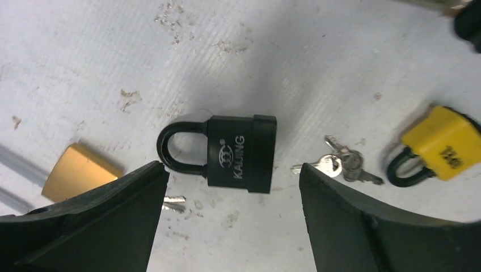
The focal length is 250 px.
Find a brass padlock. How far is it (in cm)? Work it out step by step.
Pixel: (443, 140)
Endpoints: (412, 129), (455, 176)
Size in pixels = √((455 − 412)² + (176 − 129)²) = 64 px
Physical size ≈ 4.5 cm
Depth = focal length × physical size ÷ size in pixels = 250 × 4.5 ÷ 64 = 17.6 cm
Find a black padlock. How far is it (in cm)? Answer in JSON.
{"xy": [241, 136], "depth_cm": 16.9}
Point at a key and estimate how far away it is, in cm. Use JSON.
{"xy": [328, 164], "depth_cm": 20.0}
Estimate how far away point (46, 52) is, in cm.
17.5
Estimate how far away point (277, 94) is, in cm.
18.3
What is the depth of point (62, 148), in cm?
20.1
